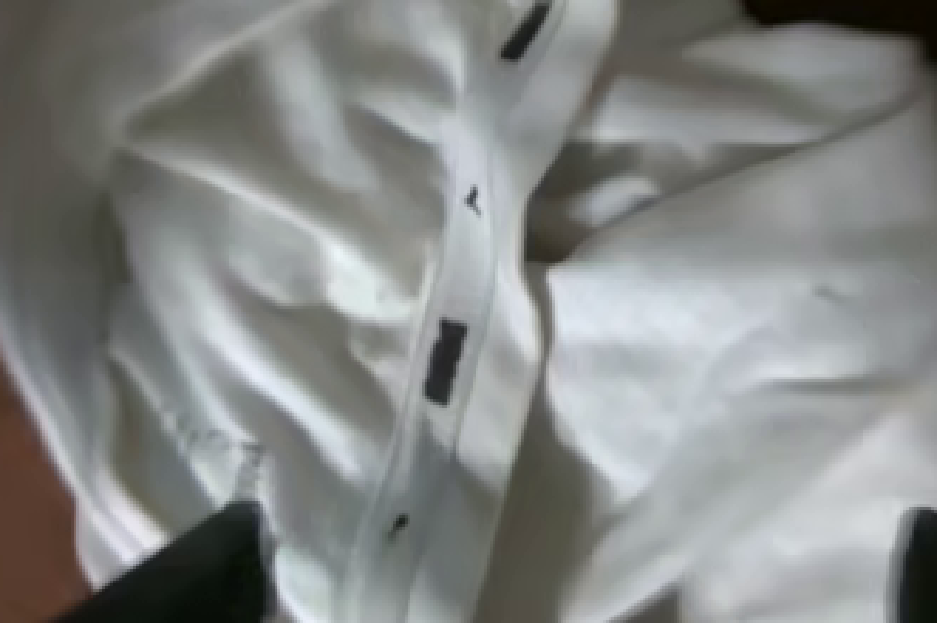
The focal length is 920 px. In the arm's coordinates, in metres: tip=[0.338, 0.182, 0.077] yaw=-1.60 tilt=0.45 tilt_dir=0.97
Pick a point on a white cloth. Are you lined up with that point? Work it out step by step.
White cloth: pixel (474, 273)
Where the gripper would land: (714, 408)
Error right in the picture ~ -0.039 m
Error up in the picture ~ 0.020 m
Picture right, in the arm's axes = (cos(yaw), sin(yaw)) = (cos(-1.60), sin(-1.60)) = (-0.029, -1.000)
Picture up, in the arm's axes = (-sin(yaw), cos(yaw)) = (1.000, -0.029)
Move = error right * picture right + error up * picture up = -0.039 * (-0.029, -1.000) + 0.020 * (1.000, -0.029) = (0.021, 0.038) m
Goal = tip + move = (0.338, 0.182) + (0.021, 0.038) = (0.359, 0.220) m
Distance to move = sqrt(0.021**2 + 0.038**2) = 0.043 m
Lined up (within 0.02 m)? 0.043 >= 0.02, so no
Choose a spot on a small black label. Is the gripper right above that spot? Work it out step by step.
Small black label: pixel (451, 344)
Where the gripper would land: (714, 408)
Error right in the picture ~ -0.042 m
Error up in the picture ~ 0.008 m
Picture right, in the arm's axes = (cos(yaw), sin(yaw)) = (cos(-1.60), sin(-1.60)) = (-0.029, -1.000)
Picture up, in the arm's axes = (-sin(yaw), cos(yaw)) = (1.000, -0.029)
Move = error right * picture right + error up * picture up = -0.042 * (-0.029, -1.000) + 0.008 * (1.000, -0.029) = (0.009, 0.042) m
Goal = tip + move = (0.338, 0.182) + (0.009, 0.042) = (0.347, 0.224) m
Distance to move = sqrt(0.009**2 + 0.042**2) = 0.043 m
Lined up (within 0.02 m)? 0.043 >= 0.02, so no
